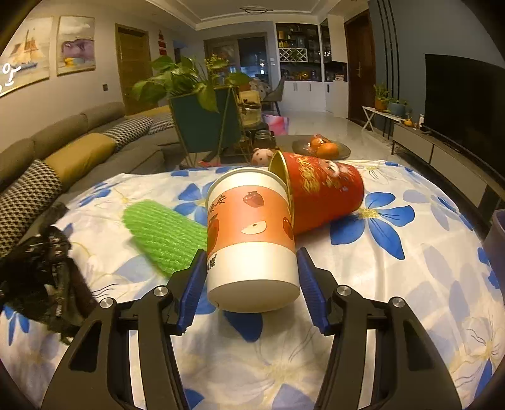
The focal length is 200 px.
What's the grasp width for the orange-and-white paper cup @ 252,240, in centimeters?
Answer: I'd say 5.0 cm.
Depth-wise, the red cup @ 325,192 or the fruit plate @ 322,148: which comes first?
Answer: I'd say the red cup.
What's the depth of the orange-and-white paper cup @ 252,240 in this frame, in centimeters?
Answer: Roughly 9.8 cm.
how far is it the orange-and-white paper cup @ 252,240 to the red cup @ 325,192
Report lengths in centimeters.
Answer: Roughly 8.2 cm.
